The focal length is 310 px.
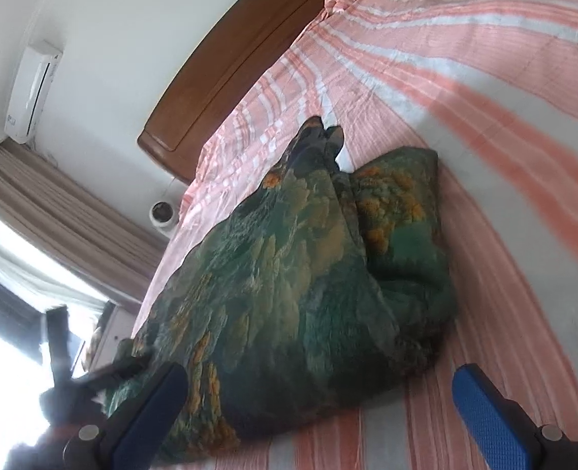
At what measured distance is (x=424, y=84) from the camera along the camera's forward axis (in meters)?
0.340

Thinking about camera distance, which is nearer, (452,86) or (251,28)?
(452,86)

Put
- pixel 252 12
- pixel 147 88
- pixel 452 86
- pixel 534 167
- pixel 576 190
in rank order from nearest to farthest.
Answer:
pixel 576 190
pixel 534 167
pixel 452 86
pixel 252 12
pixel 147 88

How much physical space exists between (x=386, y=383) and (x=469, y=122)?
22.9cm

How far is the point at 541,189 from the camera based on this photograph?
0.455ft

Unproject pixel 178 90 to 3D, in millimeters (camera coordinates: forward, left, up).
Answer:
(1679, 669, 877)

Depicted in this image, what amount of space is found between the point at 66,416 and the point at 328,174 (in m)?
0.314

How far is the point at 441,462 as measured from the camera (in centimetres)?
9.9

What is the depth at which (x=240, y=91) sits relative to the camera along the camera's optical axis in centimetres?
163.6

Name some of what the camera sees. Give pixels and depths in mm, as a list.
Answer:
- wooden headboard (259, 42): 1472 mm

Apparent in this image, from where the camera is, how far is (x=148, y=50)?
1.592 meters

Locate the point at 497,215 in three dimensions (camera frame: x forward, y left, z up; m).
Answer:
(0.157, -0.122, 0.015)

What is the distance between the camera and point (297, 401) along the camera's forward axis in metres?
0.128

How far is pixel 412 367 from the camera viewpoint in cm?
11.3

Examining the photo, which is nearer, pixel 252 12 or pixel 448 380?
pixel 448 380

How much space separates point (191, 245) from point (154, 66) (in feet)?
4.770

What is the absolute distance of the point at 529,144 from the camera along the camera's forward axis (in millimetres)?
162

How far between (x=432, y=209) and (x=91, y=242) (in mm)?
2438
